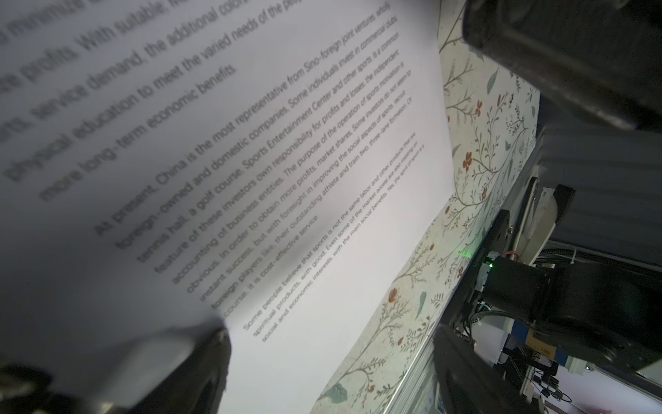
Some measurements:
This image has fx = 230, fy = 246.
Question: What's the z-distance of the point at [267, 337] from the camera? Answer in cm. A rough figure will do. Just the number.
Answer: 11

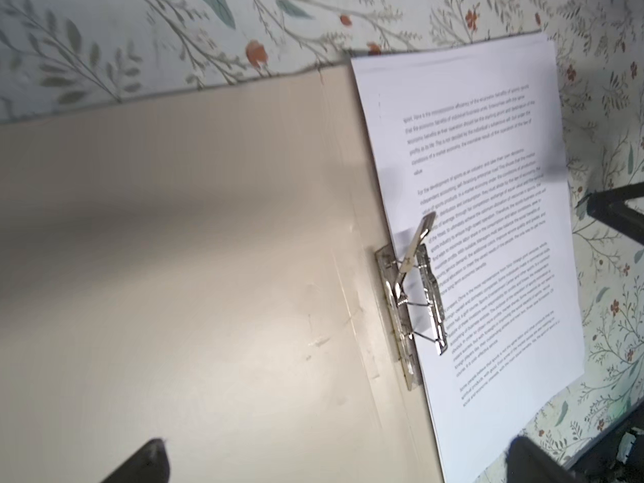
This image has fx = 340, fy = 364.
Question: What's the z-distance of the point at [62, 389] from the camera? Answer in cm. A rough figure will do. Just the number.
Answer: 15

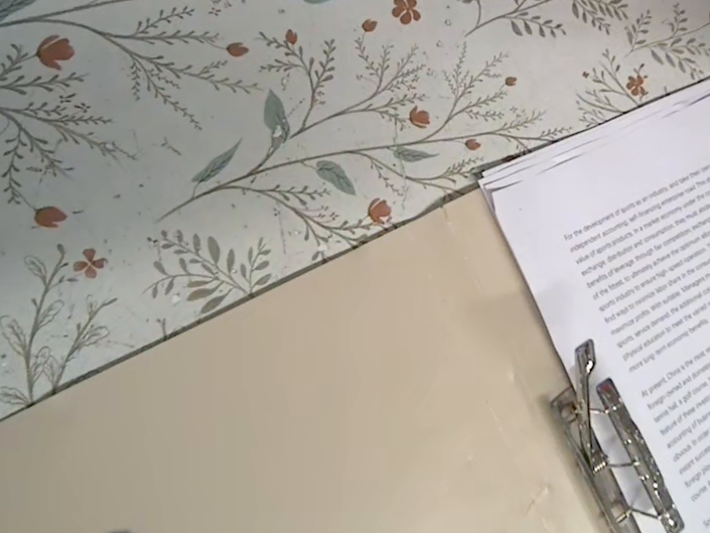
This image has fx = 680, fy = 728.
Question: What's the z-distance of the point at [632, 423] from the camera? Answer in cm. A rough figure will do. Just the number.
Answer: 31

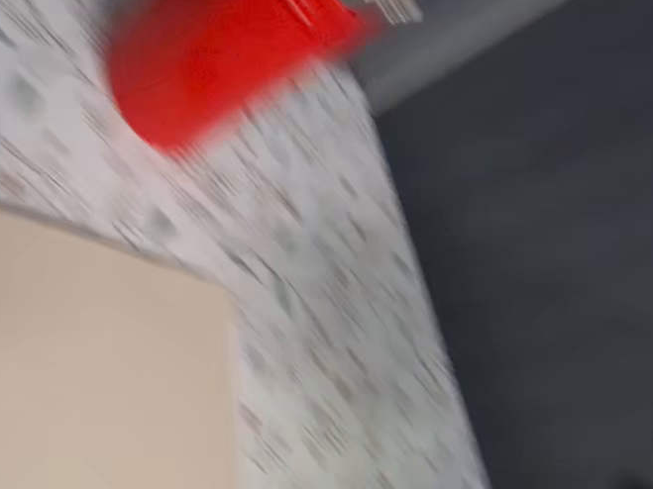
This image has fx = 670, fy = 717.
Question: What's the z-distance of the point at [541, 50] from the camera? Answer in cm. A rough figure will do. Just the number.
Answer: 79

